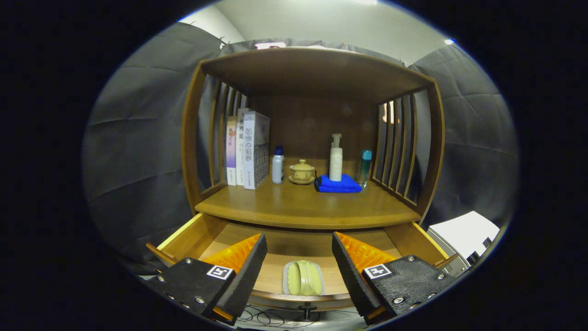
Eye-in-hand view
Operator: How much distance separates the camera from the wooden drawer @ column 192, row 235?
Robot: Roughly 9 inches from the viewpoint.
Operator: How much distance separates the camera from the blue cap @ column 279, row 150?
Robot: Roughly 18 inches from the viewpoint.
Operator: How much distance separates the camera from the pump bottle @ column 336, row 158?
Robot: Roughly 20 inches from the viewpoint.
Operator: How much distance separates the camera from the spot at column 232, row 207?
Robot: Roughly 12 inches from the viewpoint.
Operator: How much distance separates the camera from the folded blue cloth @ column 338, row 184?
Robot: Roughly 17 inches from the viewpoint.
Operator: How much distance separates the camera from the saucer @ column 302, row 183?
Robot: Roughly 19 inches from the viewpoint.
